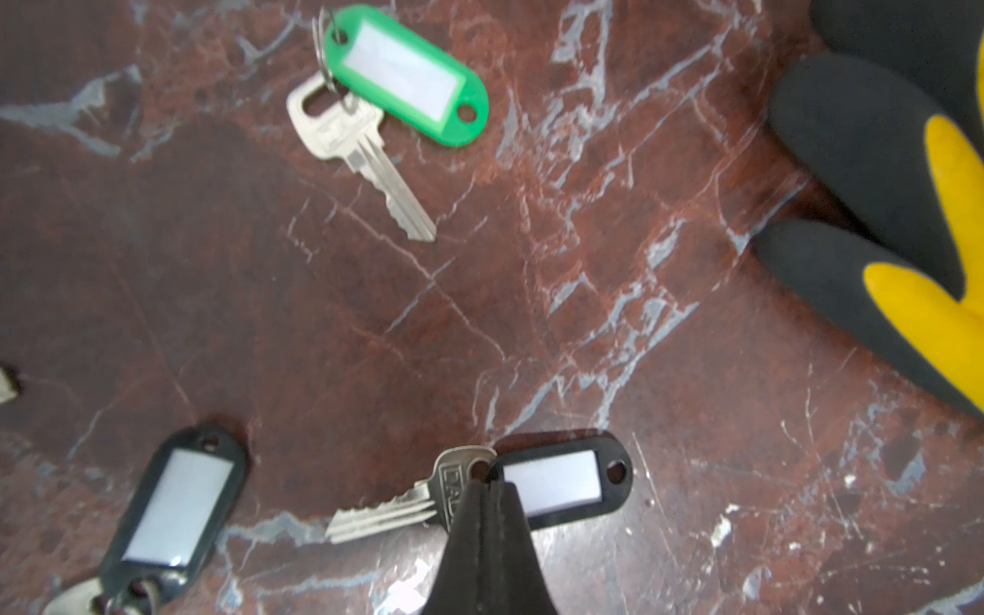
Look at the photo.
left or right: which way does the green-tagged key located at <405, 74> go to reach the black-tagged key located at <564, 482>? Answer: Right
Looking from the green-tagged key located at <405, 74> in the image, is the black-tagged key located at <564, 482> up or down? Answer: Down
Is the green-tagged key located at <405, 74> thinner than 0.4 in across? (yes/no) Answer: No
